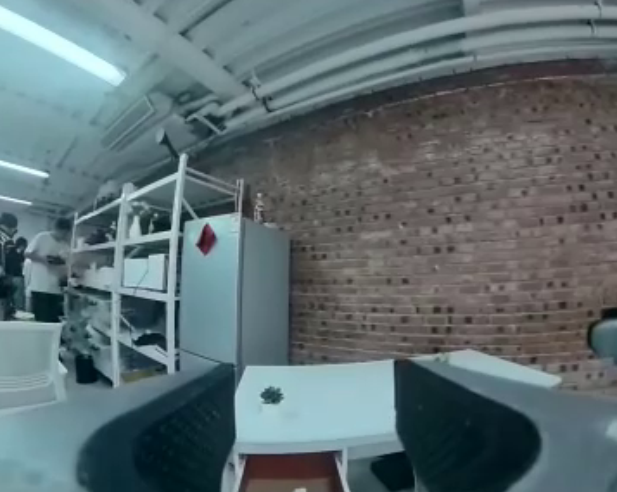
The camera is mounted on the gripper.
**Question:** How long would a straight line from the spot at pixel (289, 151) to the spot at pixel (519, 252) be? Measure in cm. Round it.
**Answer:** Around 168 centimetres

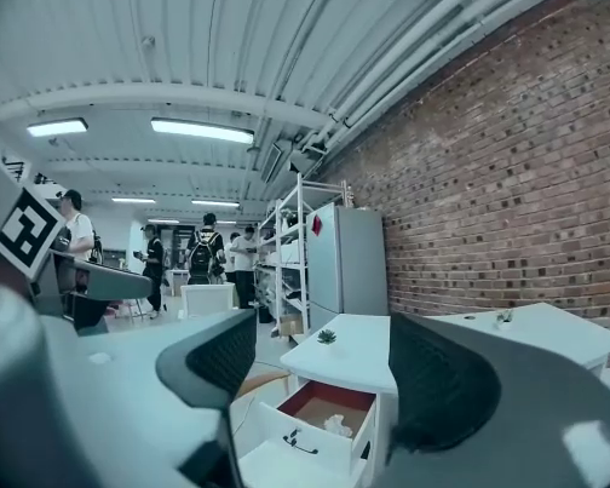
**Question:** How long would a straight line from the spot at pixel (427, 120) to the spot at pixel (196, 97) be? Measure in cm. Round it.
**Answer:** Around 209 centimetres

